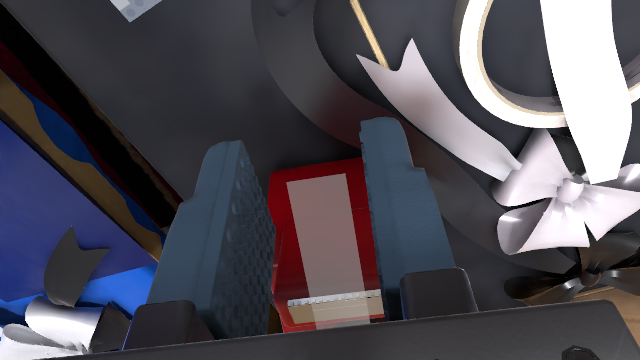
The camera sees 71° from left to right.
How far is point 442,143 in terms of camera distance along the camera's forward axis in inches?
8.24

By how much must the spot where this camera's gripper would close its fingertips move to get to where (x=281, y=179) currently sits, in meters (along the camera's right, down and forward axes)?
(-0.016, 0.000, 0.079)

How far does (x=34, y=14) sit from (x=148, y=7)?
0.142 feet

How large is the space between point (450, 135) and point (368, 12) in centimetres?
6.8

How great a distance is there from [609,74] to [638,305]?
0.172m

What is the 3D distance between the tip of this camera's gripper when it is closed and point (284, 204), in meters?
0.070

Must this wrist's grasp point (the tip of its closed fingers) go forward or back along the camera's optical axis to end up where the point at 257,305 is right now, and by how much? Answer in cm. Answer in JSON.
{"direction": "back", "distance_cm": 2.1}

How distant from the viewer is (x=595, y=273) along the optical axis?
10.32 inches

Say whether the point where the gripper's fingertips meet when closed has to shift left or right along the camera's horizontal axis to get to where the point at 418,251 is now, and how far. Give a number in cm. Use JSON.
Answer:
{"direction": "right", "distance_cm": 2.0}

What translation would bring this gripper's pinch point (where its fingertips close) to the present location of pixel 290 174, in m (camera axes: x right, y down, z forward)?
(-0.012, -0.003, 0.080)

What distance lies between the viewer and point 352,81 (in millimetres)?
188

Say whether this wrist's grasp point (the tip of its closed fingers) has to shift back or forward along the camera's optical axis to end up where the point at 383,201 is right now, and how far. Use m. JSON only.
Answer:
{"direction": "back", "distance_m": 0.038}

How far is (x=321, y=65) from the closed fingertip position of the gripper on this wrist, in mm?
64

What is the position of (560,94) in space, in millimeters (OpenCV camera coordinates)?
(99, -35, 184)

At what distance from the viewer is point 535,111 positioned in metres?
0.185

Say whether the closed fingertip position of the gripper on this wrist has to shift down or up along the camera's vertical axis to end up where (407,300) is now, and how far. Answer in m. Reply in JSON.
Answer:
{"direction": "down", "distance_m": 0.020}

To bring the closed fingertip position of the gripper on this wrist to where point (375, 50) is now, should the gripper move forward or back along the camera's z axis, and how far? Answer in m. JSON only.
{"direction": "forward", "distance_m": 0.045}

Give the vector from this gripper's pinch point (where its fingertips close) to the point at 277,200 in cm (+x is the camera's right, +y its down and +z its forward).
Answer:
(-1.7, 0.9, 7.0)

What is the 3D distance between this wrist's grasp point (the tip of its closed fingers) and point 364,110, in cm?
7.1

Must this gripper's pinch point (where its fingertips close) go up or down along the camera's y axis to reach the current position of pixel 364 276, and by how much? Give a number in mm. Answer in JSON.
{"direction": "down", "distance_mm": 32}
